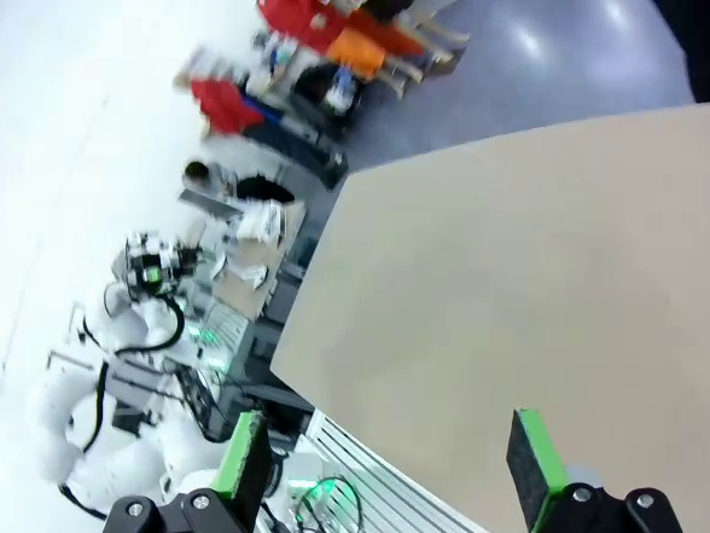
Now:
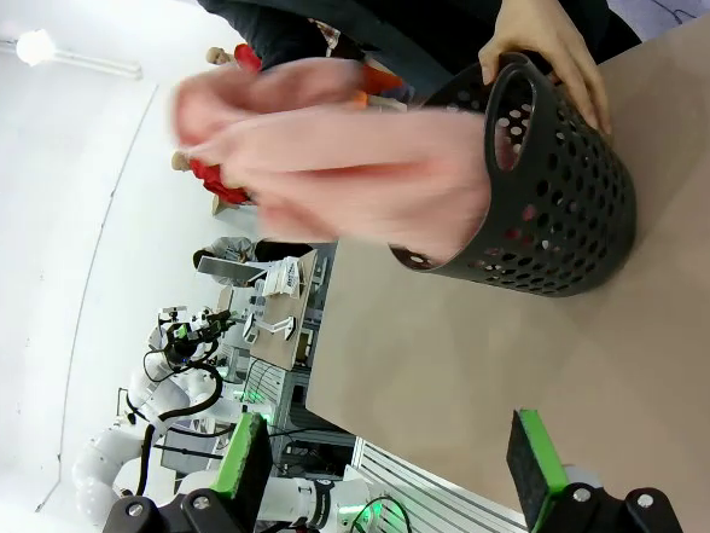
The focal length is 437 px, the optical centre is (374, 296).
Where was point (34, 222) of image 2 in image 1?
[20, 122]
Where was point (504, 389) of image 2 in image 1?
[501, 410]
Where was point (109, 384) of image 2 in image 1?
[65, 299]
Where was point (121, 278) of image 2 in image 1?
[96, 193]
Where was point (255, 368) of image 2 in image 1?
[216, 309]
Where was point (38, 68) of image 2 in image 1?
out of view
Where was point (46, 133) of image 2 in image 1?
[51, 33]
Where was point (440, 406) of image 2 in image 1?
[426, 409]
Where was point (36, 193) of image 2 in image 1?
[28, 93]
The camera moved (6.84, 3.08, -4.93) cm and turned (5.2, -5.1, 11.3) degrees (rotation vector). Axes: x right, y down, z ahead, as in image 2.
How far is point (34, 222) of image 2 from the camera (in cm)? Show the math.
In image 1: (20, 122)
Lens distortion: too large to triangulate
Depth ≈ 347.7 cm
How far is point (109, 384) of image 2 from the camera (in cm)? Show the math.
In image 1: (65, 299)
Lens distortion: too large to triangulate
Depth ≈ 374.3 cm
